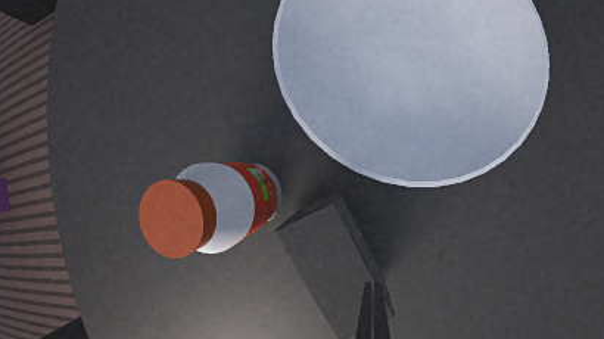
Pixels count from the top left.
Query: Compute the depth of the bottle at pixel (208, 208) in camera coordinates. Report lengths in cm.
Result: 12.5
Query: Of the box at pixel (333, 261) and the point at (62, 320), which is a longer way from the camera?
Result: point at (62, 320)
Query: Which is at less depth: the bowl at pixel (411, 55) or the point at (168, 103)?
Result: bowl at pixel (411, 55)
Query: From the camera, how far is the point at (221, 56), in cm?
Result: 23.2
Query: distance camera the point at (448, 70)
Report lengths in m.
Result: 0.204
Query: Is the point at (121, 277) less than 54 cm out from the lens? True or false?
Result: True.
